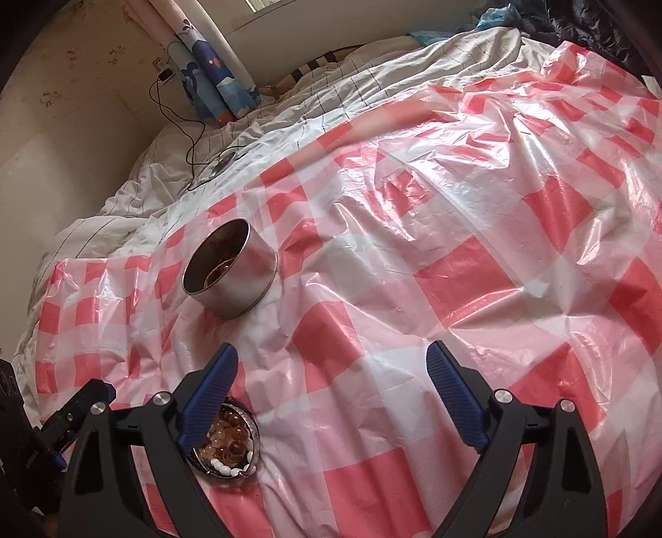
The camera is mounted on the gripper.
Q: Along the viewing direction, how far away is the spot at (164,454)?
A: 1.7 inches
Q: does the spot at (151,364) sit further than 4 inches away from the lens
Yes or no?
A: yes
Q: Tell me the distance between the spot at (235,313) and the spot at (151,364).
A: 7.1 inches
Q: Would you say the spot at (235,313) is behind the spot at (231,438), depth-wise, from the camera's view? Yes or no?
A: yes
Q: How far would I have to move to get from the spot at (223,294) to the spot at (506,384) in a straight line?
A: 9.0 inches
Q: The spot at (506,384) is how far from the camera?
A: 4.0 inches
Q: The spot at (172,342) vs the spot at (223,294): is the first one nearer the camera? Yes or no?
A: no
